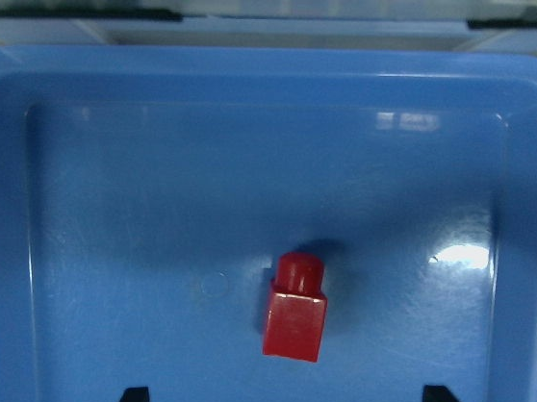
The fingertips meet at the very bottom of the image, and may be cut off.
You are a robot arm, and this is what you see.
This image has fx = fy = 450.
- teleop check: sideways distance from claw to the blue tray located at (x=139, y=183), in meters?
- 0.081 m left
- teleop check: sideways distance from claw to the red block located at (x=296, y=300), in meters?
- 0.011 m right
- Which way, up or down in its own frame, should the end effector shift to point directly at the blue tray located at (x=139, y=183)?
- up
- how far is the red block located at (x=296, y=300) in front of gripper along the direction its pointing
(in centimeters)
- approximately 8.6 cm
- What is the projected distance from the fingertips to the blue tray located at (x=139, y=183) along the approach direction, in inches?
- approximately 4.4 in
